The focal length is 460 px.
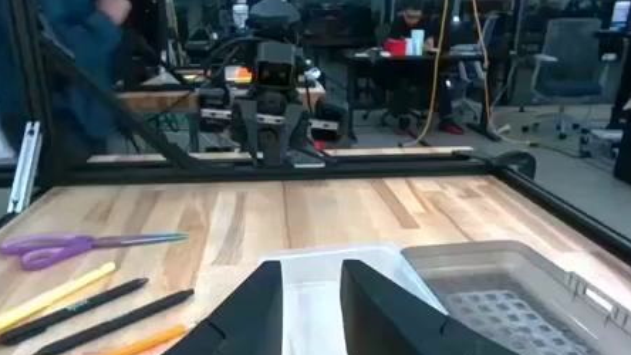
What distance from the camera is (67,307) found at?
39.3 centimetres

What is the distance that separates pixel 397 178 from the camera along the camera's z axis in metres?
0.773

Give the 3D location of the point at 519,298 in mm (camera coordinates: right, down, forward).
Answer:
(181, 109, 421)

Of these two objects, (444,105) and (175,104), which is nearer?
(175,104)

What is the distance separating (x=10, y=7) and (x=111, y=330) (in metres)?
0.540

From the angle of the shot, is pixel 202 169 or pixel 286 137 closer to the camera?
pixel 286 137

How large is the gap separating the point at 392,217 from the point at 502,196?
182 mm

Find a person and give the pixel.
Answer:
(83, 3)

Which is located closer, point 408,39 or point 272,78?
point 272,78

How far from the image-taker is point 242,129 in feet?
1.858

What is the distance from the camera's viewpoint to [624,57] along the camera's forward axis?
12.594 feet

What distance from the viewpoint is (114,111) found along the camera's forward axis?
0.741m

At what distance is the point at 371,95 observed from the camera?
4.379 m

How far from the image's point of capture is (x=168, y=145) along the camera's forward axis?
0.761 meters

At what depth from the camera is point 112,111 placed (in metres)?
0.741

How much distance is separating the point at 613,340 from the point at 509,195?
348mm

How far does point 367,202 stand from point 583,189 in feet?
9.829

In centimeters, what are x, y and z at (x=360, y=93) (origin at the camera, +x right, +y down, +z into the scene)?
(40.2, -77.3, 437.3)
